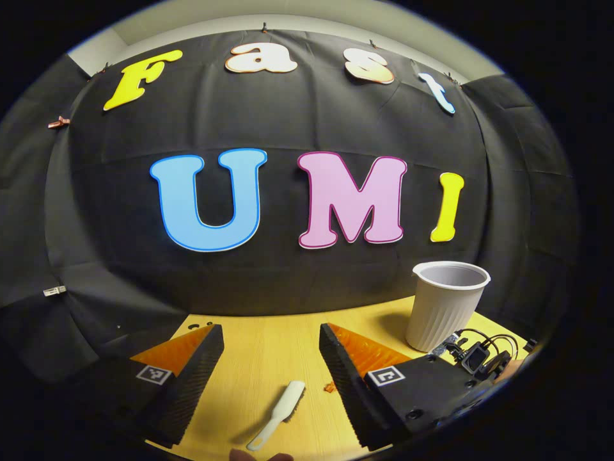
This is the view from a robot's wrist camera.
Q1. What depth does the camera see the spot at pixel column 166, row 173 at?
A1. 433 mm.

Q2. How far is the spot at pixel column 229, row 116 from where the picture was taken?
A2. 452 mm.

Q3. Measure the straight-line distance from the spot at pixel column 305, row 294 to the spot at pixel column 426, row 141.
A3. 734 mm.

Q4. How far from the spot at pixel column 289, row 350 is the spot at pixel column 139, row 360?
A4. 533 mm.

